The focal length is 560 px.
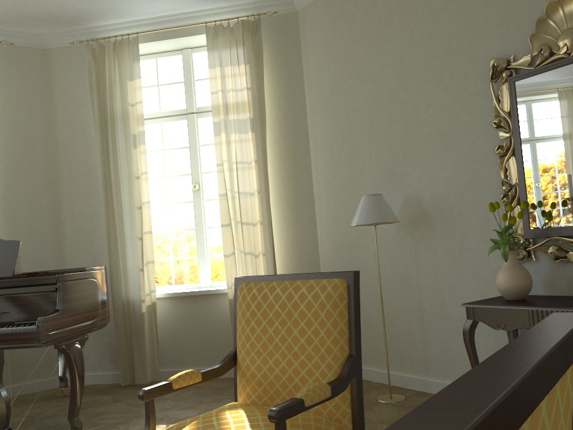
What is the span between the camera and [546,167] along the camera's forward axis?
11.3ft

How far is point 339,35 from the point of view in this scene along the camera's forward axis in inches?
198

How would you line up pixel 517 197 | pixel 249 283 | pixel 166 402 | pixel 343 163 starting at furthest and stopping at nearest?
pixel 343 163, pixel 166 402, pixel 517 197, pixel 249 283

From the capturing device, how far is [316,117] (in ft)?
17.5

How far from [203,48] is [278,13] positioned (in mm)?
937

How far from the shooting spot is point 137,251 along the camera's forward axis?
5411mm

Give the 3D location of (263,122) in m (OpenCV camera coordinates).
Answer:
(-0.21, -0.87, 5.32)

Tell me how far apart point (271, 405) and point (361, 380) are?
1.39ft

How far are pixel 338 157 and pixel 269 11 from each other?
166 centimetres

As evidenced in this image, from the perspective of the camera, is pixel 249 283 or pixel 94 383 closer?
pixel 249 283

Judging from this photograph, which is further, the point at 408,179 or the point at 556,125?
the point at 408,179

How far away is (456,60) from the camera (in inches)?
158

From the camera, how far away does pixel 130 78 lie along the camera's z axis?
5525mm

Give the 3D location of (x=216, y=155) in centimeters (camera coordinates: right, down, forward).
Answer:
(-67, -57, 539)

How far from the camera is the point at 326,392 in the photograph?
1.95 m

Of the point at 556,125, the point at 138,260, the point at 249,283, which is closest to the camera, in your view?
the point at 249,283

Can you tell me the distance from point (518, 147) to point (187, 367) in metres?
3.68

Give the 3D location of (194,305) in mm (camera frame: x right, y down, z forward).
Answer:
(-905, 893, 5540)

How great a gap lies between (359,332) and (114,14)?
4.51 meters

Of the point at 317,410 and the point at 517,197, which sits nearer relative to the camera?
the point at 317,410

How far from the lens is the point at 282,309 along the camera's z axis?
2.38m

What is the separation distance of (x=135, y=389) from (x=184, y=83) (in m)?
3.13

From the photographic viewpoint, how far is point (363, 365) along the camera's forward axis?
4905mm
